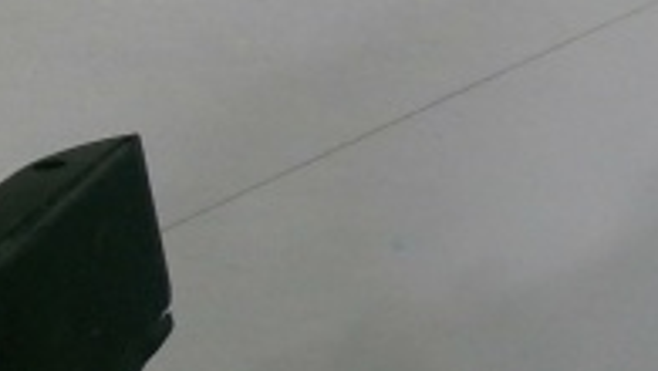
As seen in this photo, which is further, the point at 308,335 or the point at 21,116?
the point at 21,116

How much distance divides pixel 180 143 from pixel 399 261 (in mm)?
50

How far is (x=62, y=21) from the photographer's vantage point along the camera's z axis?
17.2cm

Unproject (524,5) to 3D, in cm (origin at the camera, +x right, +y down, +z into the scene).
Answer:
(4.5, -4.2, 16.6)

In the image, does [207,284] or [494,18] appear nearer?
[207,284]

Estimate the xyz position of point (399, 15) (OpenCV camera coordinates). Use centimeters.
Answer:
(1.6, -3.8, 16.7)

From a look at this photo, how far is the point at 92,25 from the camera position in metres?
0.171

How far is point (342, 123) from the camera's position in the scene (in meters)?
0.155

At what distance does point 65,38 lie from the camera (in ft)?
0.556

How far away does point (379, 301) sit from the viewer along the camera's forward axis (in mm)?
136

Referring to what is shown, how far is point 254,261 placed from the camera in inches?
5.60

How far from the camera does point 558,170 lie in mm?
145

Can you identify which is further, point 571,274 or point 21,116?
point 21,116

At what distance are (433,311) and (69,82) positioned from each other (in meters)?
0.088

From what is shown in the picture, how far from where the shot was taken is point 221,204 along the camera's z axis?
14.8 centimetres

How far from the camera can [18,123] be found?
16.1 centimetres

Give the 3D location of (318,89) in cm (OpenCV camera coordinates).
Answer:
(-0.1, -2.0, 15.9)

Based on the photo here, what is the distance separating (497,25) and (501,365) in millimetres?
78

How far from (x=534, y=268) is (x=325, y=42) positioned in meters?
0.067

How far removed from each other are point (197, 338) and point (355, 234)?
34mm

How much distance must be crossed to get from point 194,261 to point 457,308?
5.0 centimetres
